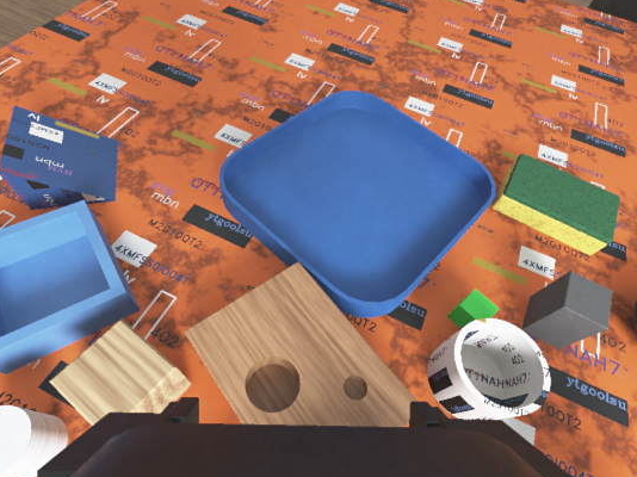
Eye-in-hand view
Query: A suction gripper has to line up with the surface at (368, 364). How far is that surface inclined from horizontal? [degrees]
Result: 0 deg.
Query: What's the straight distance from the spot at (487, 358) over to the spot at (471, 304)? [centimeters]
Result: 4.2cm.
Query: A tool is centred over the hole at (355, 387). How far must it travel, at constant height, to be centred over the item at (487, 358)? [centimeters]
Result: 9.4cm.
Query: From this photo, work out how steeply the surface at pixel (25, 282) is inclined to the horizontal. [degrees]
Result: 0 deg.
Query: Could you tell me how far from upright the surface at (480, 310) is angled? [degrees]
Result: 90 deg.
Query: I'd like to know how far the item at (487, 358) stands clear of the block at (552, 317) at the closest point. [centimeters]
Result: 4.0cm.
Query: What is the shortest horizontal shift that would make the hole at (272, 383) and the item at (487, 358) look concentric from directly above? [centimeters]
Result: 14.6cm.
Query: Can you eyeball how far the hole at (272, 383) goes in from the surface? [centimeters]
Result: 2.1cm.
